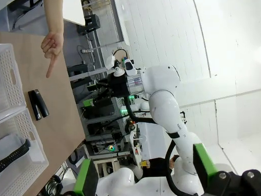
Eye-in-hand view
### Guess how far pixel (103, 183) is from the lens. (in metres) Leave out the unit.
0.85

### distance from the stapler located at (38, 103) to pixel (211, 140)? (in metres) Leave out the unit.
4.62

### How far is the stapler located at (38, 103) from me, looking through this camera? (in metres) Leave out the unit.
0.65

### How far does the camera sit from pixel (10, 149)? (in metres) Leave out the unit.
0.49

### What's the camera depth reading for pixel (157, 129)? (in metres) Leave out the unit.
2.65

### How far away does pixel (217, 85) sit from the point where this was shot? (in metres) Leave out the unit.
4.06

### Which lies at the greater depth: pixel (63, 105) or pixel (103, 35)?
pixel (103, 35)

